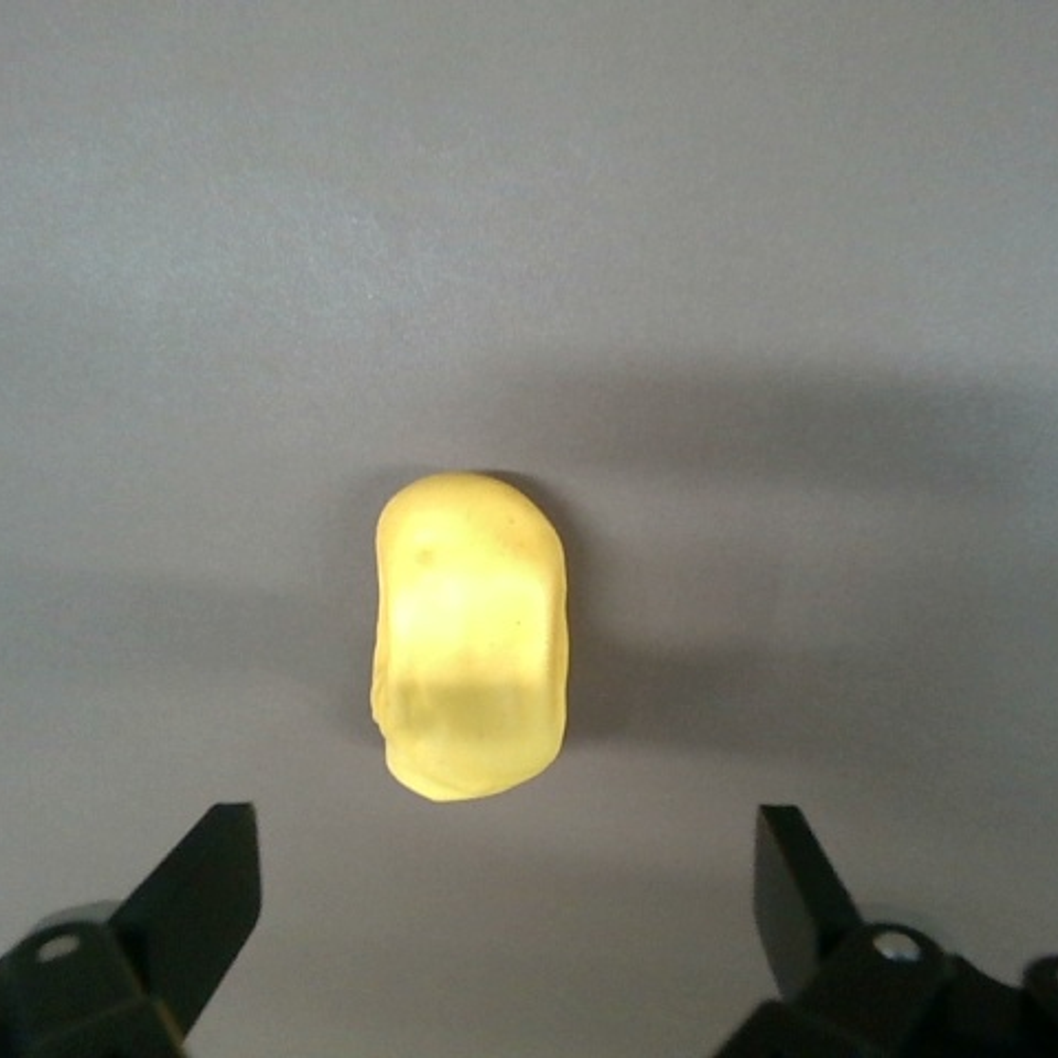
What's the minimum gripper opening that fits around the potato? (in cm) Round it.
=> Around 5 centimeters, I'd say.
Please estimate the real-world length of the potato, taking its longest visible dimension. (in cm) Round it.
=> Roughly 8 centimeters at its longest.
